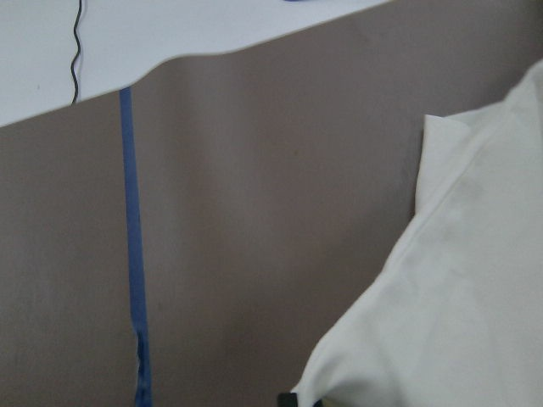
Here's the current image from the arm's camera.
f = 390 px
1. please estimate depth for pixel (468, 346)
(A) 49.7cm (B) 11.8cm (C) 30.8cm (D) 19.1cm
(D) 19.1cm
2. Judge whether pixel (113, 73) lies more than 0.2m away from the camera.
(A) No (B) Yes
(B) Yes
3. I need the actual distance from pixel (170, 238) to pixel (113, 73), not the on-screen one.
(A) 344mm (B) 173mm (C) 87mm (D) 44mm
(A) 344mm
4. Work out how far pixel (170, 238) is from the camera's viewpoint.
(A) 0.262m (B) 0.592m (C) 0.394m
(A) 0.262m
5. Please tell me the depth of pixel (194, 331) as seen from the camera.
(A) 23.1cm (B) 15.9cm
(A) 23.1cm
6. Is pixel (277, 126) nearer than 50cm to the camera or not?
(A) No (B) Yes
(B) Yes
